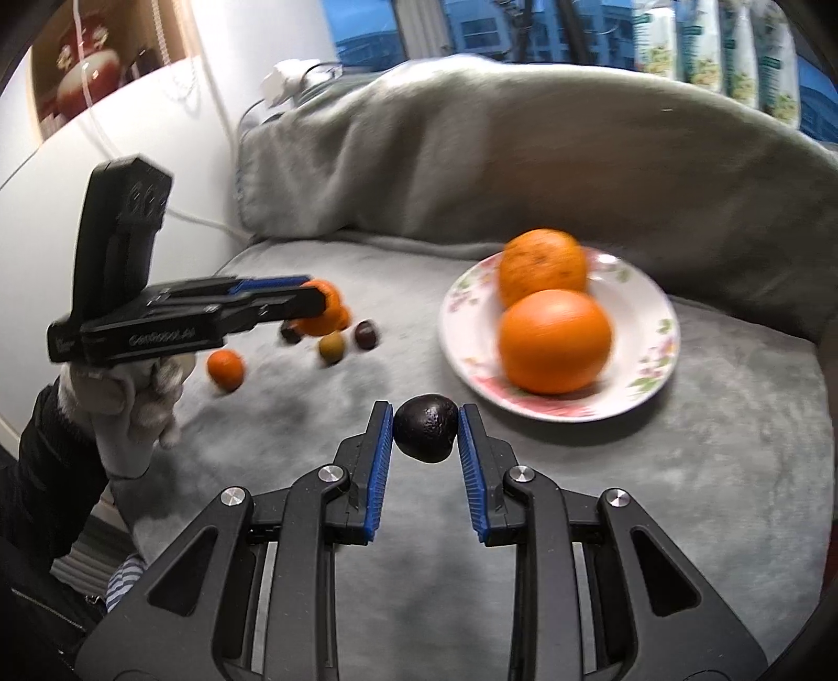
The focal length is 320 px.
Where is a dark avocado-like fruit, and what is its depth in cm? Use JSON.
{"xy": [426, 419], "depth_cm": 11.7}
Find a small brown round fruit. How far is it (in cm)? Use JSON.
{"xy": [330, 346], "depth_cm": 26.1}
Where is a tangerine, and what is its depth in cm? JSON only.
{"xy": [554, 337], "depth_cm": 16.5}
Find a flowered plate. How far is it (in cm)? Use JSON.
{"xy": [644, 351], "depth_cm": 18.6}
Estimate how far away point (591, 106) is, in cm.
17.4
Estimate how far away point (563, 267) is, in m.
0.207
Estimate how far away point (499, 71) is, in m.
0.198
